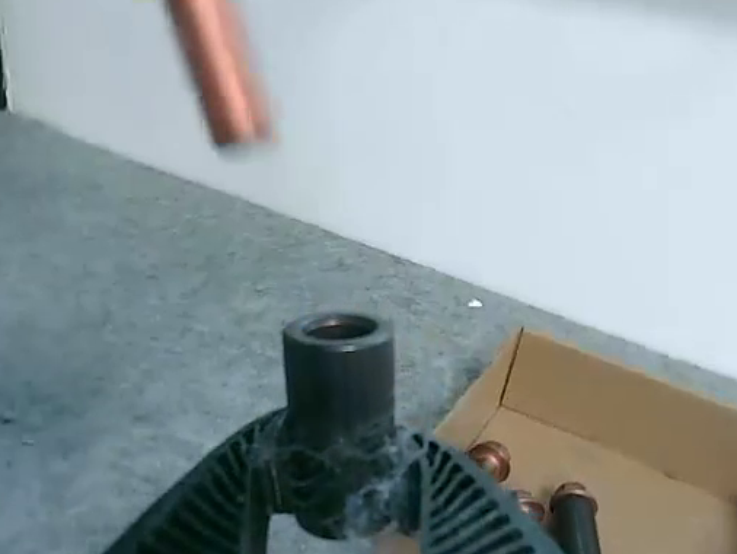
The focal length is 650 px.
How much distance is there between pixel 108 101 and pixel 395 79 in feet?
1.02

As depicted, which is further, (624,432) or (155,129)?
(155,129)

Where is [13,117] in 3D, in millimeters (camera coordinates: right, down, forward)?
(-370, -166, 705)

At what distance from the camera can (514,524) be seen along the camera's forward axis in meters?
0.09

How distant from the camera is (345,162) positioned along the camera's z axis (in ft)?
1.74

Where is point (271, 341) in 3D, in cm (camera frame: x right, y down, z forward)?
(-5.8, 3.9, 39.2)

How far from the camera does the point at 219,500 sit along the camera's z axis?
0.10 m

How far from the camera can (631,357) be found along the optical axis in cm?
44.0

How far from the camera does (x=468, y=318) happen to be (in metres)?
0.46

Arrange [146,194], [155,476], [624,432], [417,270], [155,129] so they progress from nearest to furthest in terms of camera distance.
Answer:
[155,476] < [624,432] < [417,270] < [146,194] < [155,129]

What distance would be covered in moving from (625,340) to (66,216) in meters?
0.42

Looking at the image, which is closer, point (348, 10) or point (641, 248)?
point (641, 248)

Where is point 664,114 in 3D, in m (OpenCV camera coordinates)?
(0.182, -0.099, 0.406)

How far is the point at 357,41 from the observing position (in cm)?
49.2

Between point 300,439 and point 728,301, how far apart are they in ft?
1.31

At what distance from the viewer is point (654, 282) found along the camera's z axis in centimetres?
44.1

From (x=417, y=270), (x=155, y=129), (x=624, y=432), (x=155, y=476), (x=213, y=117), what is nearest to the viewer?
(x=213, y=117)

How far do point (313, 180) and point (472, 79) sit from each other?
16.0 cm

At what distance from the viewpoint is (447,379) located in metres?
0.38

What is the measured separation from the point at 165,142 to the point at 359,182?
8.23 inches

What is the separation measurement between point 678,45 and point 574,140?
80mm

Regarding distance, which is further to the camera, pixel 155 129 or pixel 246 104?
pixel 155 129

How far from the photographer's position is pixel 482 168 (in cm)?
47.6
